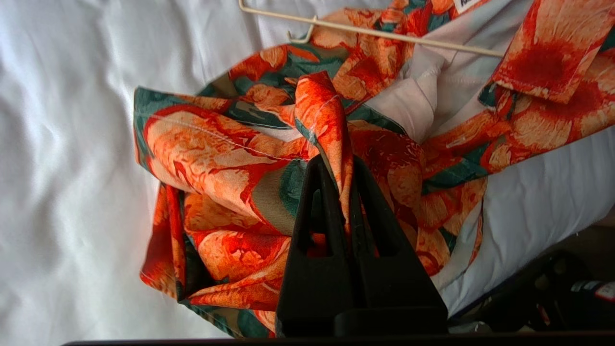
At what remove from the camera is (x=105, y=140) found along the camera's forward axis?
0.24 m

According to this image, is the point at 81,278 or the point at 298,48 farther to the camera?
the point at 298,48

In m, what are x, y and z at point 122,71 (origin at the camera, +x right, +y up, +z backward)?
(-0.147, 0.082, -0.244)

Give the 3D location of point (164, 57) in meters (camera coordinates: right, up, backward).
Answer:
(-0.120, 0.098, -0.258)

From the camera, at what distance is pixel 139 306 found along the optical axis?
0.24 m

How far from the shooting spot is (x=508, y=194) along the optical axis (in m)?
0.43

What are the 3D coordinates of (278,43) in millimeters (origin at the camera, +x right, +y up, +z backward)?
(-29, 129, -301)

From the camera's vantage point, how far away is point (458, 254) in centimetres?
37.4

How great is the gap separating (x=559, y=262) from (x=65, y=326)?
597mm

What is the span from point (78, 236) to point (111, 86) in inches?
4.55

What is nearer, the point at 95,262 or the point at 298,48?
the point at 95,262

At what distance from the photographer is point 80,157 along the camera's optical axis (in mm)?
229

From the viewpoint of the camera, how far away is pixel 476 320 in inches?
15.88

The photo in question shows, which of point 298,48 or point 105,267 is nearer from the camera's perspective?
point 105,267

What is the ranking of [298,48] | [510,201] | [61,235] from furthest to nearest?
[510,201] > [298,48] > [61,235]

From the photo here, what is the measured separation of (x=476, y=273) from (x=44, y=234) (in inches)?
17.76

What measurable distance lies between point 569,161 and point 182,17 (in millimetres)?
576

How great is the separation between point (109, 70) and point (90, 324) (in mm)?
191

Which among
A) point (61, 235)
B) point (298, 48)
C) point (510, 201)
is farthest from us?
point (510, 201)

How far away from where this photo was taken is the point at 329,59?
0.30m

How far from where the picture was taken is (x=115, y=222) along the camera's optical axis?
23.6 cm

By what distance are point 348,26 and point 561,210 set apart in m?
0.45

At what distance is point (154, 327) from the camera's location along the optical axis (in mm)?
244
